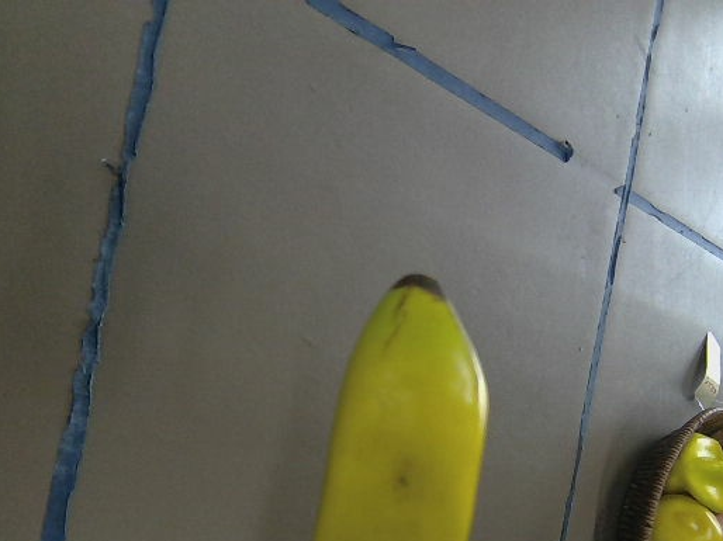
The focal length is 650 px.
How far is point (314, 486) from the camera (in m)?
0.351
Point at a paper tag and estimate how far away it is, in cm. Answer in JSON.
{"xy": [708, 389], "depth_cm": 67.4}
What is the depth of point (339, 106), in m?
0.332
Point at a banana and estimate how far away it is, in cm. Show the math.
Position in the image: (411, 415)
Edge pixels: (328, 469), (475, 501)
Size in the image = √((475 - 328)² + (501 - 469)²) = 150 px
True size ≈ 3.1 cm
Distance = focal length × true size / size in the image = 650 × 3.1 / 150 = 13.4 cm
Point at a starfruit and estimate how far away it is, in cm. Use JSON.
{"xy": [705, 474], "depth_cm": 56.2}
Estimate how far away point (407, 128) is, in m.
0.365
